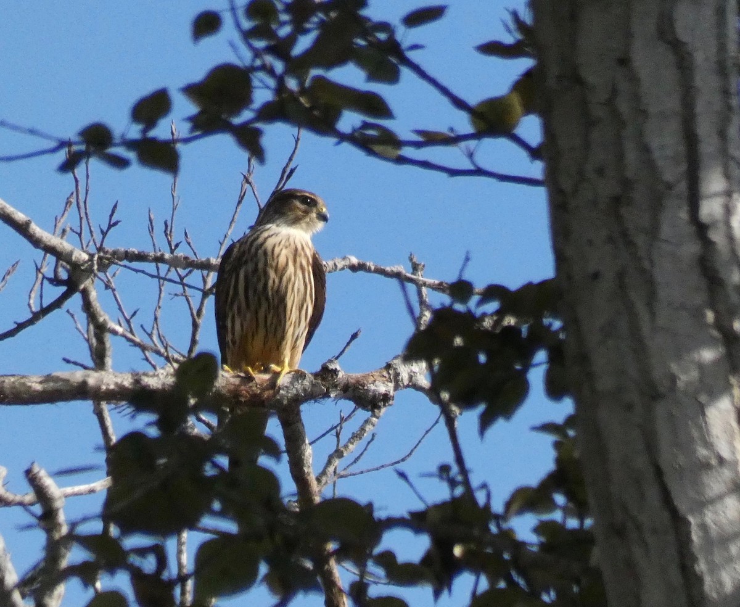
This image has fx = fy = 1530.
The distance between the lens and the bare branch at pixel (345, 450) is 1.39 m.
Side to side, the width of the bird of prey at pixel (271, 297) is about 0.11 m.
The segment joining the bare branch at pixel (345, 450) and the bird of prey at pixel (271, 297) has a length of 0.26 m.
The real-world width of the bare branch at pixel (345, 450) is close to 0.01 m.
